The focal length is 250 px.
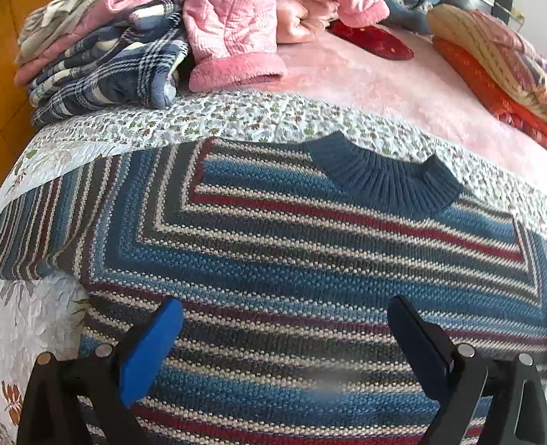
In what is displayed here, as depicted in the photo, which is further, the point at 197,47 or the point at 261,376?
the point at 197,47

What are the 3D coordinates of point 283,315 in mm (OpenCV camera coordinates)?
(7, 70, 180)

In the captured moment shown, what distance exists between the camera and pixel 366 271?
198 mm

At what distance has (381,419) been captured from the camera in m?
0.132

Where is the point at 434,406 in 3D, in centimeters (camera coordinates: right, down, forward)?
(13.1, 15.1, 13.0)

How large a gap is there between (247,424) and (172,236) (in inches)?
6.58

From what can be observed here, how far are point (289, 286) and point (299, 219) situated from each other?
0.205 ft

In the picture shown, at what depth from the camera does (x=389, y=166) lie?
26.4 cm

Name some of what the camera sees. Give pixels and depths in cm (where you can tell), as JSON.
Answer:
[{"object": "folded clothes", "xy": [121, 44]}, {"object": "striped sweater", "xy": [284, 247], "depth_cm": 21.0}]

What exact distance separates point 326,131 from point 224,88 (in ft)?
0.638

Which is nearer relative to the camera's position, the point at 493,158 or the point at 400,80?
the point at 493,158

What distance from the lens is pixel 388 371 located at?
5.99 inches

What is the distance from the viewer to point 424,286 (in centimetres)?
19.0

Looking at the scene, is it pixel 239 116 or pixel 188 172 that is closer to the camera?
pixel 188 172

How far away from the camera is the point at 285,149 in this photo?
0.262 meters

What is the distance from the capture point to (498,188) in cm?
27.3

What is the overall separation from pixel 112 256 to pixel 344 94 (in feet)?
1.305

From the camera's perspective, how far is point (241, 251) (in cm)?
20.9
